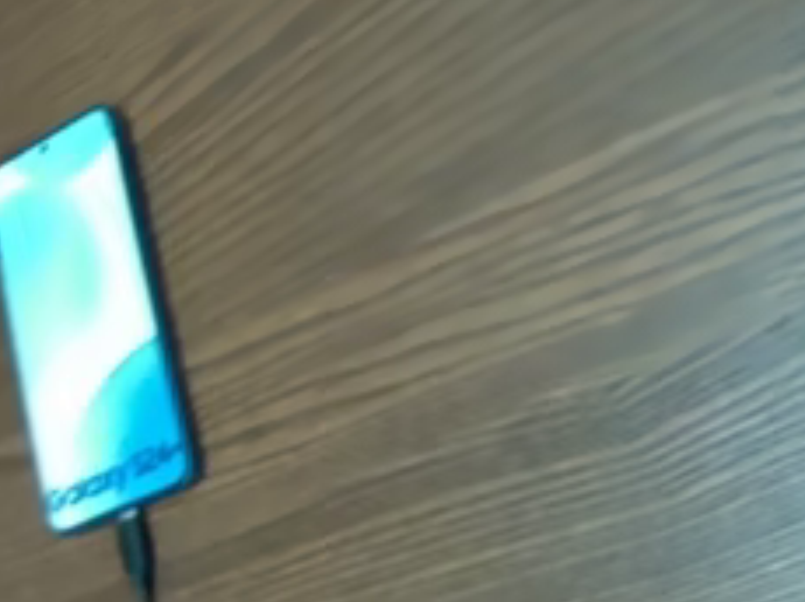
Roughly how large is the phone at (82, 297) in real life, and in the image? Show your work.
True size ≈ 15.6 cm
Endpoints: (49, 137), (126, 510)
Size in the image = √((126 - 49)² + (510 - 137)²) = 381 px
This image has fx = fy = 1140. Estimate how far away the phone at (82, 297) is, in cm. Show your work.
Distance = focal length · true size / size in the image = 1140 · 15.6 / 381 = 46.7 cm
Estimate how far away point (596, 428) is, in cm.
36.3
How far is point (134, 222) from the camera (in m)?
0.44
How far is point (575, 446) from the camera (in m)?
0.36
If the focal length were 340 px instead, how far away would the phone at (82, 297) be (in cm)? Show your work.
Distance = focal length · true size / size in the image = 340 · 15.6 / 381 = 13.9 cm
